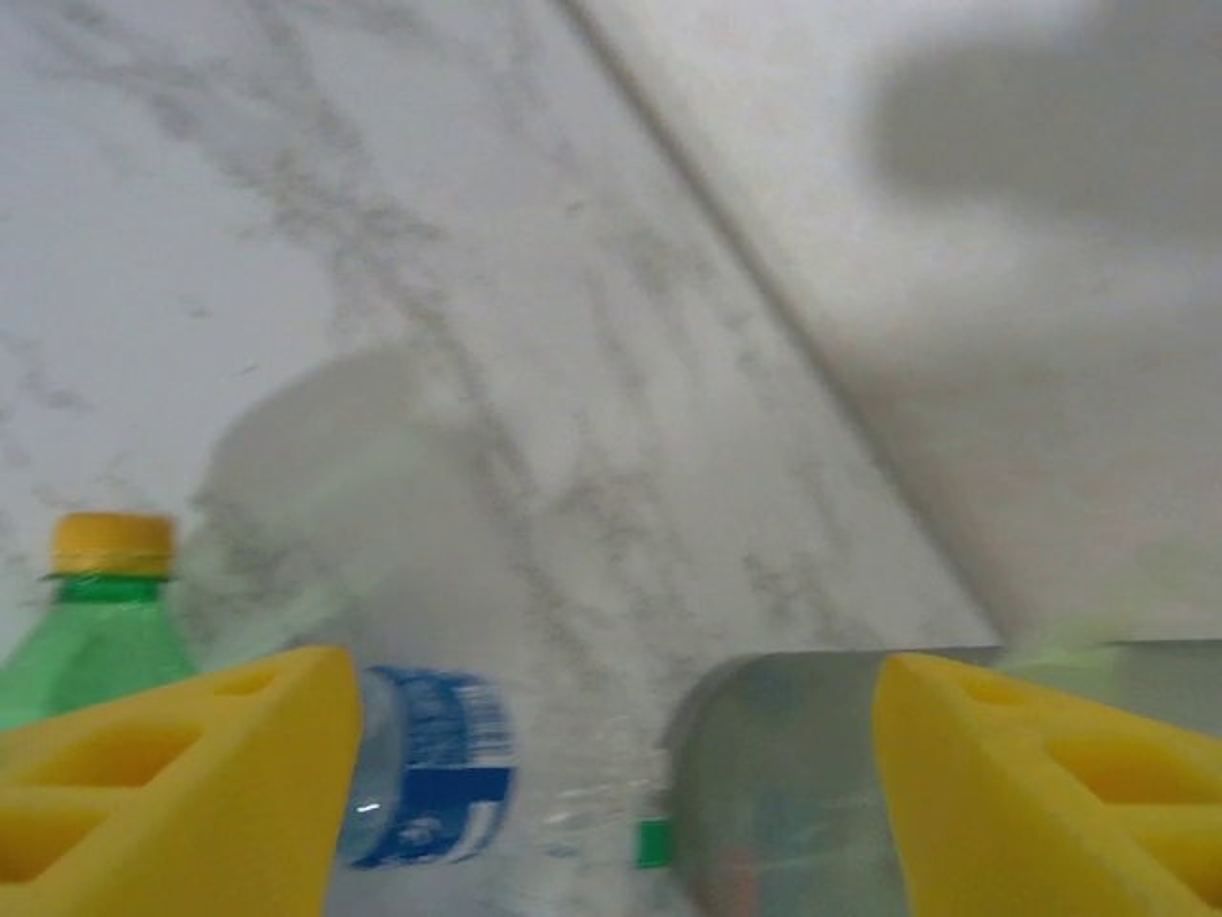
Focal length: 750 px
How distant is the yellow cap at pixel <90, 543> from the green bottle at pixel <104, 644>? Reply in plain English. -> Straight-line distance, the green bottle at pixel <104, 644> to the yellow cap at pixel <90, 543>: 2.9 centimetres.
